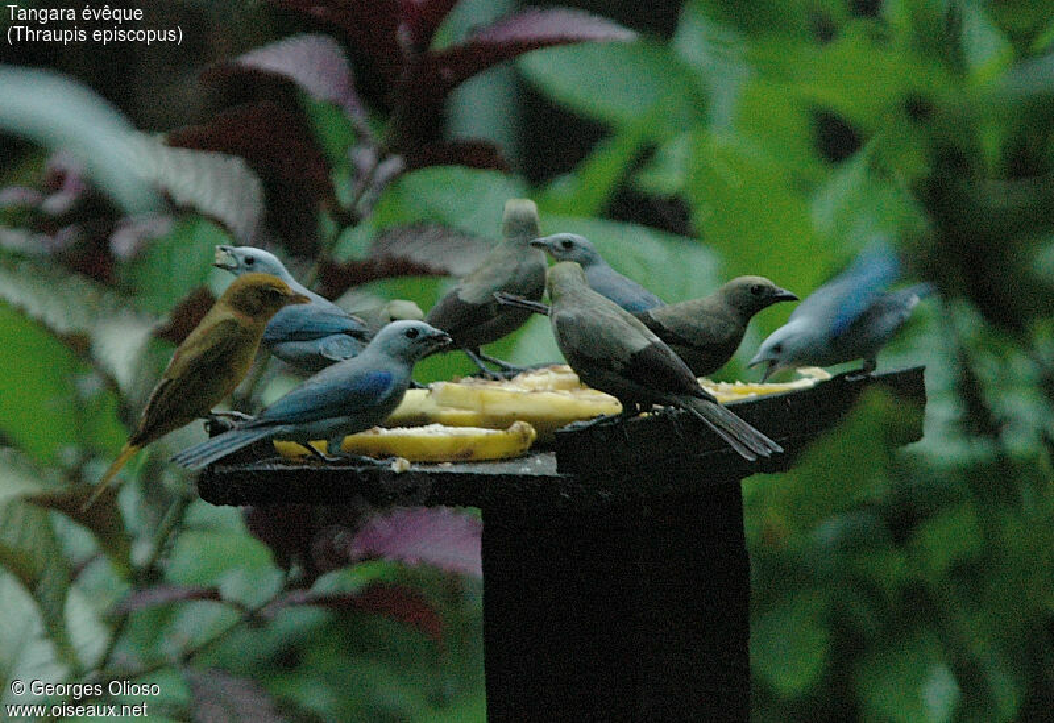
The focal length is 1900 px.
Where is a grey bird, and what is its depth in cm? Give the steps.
Position in the image: (333, 398)
Endpoints: (186, 466), (449, 337)
Span in the image = √((449 − 186)² + (466 − 337)²) = 293 px
Actual span ≈ 16.1 cm
Depth = focal length × actual span / span in the image = 1900 × 16.1 / 293 = 104.4 cm
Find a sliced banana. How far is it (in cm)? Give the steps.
Position in the image: (430, 443)
Endpoints: (274, 445), (532, 440)
Span in the image = √((532 − 274)² + (445 − 440)²) = 258 px
Actual span ≈ 14.7 cm
Depth = focal length × actual span / span in the image = 1900 × 14.7 / 258 = 108.3 cm
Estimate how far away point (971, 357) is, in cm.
72.0
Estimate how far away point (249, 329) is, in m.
1.07
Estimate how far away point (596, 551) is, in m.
1.11
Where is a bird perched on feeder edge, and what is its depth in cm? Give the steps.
Position in the image: (634, 358)
Endpoints: (502, 298), (768, 456)
Span in the image = √((768 − 502)² + (456 − 298)²) = 309 px
Actual span ≈ 16.8 cm
Depth = focal length × actual span / span in the image = 1900 × 16.8 / 309 = 103.3 cm
